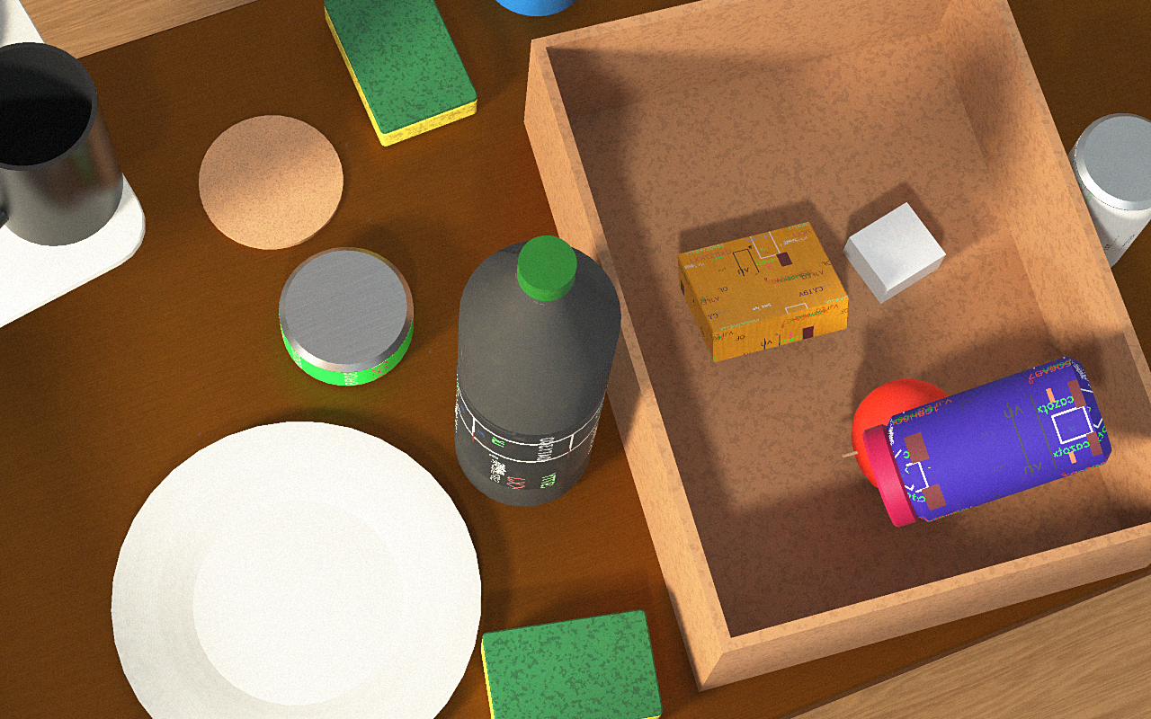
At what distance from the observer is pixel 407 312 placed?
141.9 centimetres

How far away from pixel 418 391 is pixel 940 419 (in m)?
0.34

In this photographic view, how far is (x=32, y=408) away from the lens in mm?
1419

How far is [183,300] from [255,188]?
8.9cm

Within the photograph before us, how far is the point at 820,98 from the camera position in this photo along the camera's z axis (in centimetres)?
152.0

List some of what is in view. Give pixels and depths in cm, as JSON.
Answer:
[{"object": "can", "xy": [346, 315], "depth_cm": 141.5}, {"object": "coaster", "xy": [271, 181], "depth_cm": 147.5}]

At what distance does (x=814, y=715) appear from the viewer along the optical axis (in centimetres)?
201.0

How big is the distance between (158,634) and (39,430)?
157 mm

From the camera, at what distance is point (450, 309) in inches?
57.39

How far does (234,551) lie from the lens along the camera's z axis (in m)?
1.39

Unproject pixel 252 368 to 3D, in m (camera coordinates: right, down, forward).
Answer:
(-0.207, 0.006, 1.436)

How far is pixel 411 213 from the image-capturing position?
1.48 meters

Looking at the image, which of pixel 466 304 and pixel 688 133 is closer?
pixel 466 304

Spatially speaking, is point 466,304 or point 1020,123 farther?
point 1020,123

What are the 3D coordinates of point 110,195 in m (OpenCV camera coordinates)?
(-0.273, -0.096, 1.315)

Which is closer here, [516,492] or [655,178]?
[516,492]

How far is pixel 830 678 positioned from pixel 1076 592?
169 millimetres

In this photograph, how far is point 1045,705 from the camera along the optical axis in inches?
79.75
